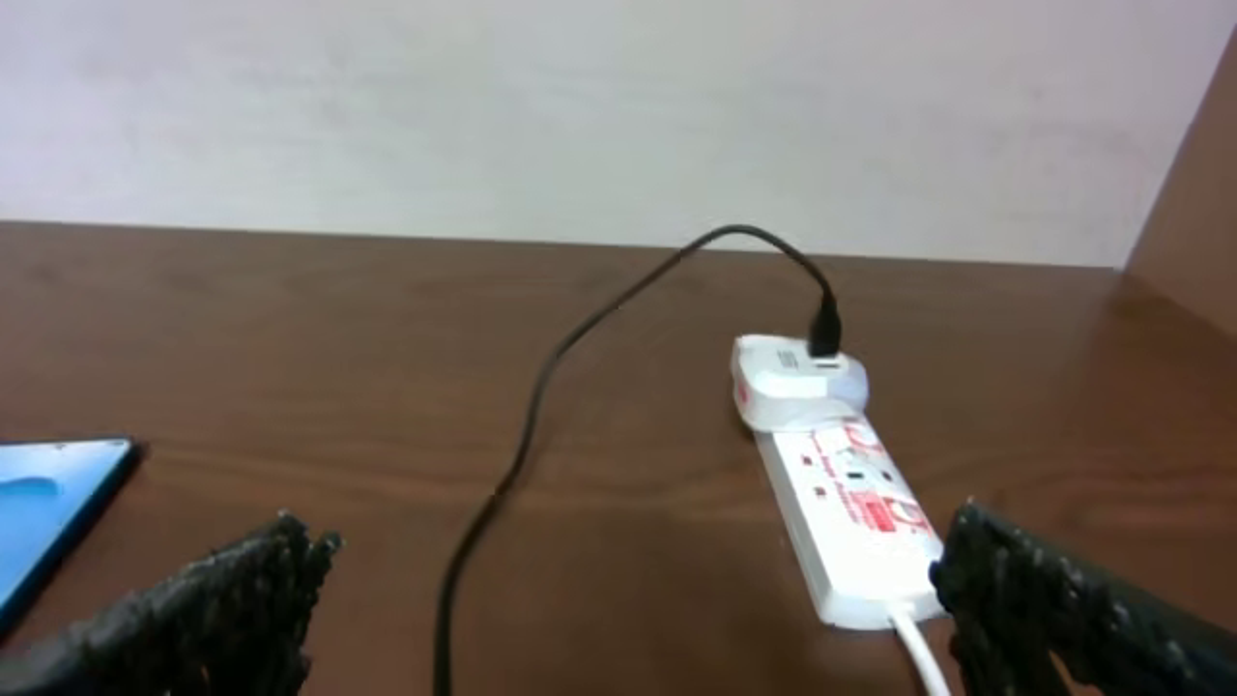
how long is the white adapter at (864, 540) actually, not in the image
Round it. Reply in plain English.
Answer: Somewhere around 15 centimetres.
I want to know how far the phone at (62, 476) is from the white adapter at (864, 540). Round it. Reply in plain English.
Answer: About 39 centimetres.
